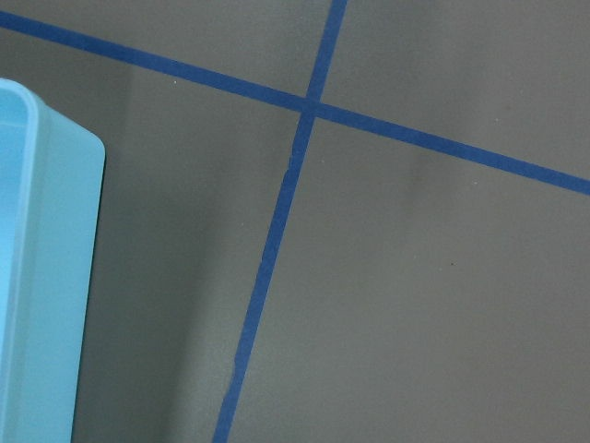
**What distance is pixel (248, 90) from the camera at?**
28.9 centimeters.

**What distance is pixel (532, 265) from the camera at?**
31.1 centimeters.

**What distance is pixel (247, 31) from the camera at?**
28.7 centimeters.

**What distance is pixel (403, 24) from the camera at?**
29.4 centimeters.

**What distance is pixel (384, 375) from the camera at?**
30.9 centimeters.

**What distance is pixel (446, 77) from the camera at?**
29.8 centimeters.

